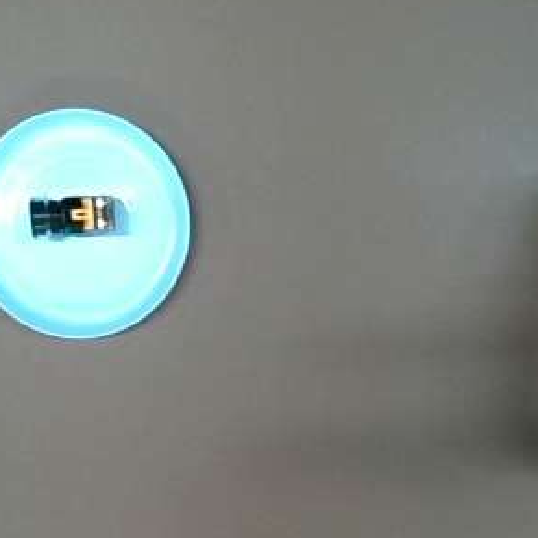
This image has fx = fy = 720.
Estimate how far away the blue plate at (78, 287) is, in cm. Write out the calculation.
Physical size ≈ 18.3 cm
Opposite edges: (77, 110), (77, 337)
Size in the image = 337 - 110 = 227 px
Depth = focal length × physical size / size in the image = 720 × 18.3 / 227 = 58.0 cm
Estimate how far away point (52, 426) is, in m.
0.629
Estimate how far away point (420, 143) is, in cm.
57.9
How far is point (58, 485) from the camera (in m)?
0.638
